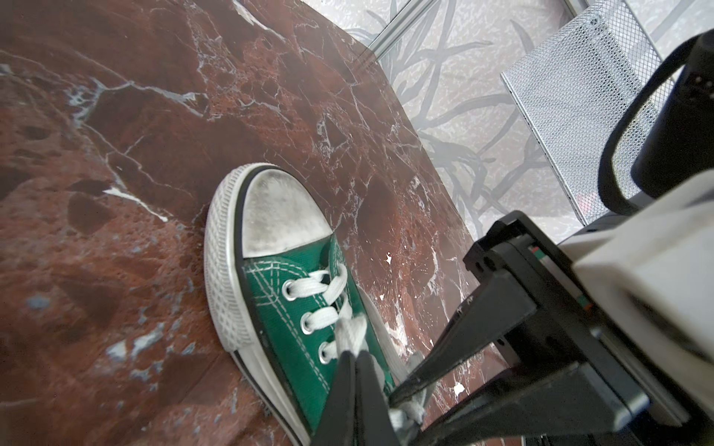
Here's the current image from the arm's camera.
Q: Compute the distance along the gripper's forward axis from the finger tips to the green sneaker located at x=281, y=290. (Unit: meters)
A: 0.034m
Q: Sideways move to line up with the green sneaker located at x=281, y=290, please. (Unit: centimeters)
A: 3.5cm left
